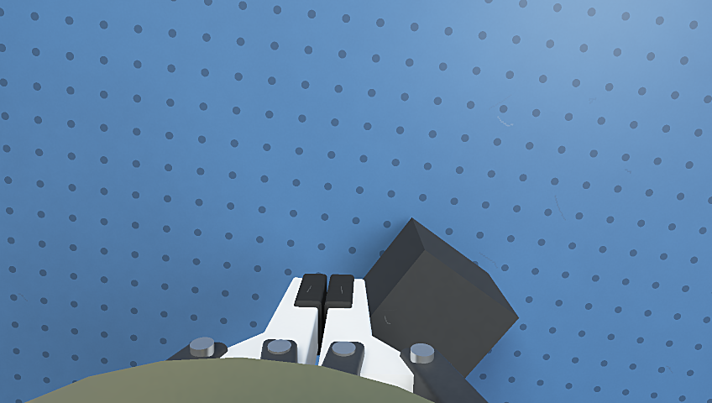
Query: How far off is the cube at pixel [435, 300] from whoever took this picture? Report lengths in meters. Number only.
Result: 0.150
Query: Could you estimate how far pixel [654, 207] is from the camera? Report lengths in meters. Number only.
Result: 0.181
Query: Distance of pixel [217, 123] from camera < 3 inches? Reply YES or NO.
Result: NO
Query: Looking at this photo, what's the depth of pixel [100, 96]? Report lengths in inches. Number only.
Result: 6.8
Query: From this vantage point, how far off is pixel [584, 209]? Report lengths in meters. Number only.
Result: 0.182
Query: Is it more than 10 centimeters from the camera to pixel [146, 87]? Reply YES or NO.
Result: YES
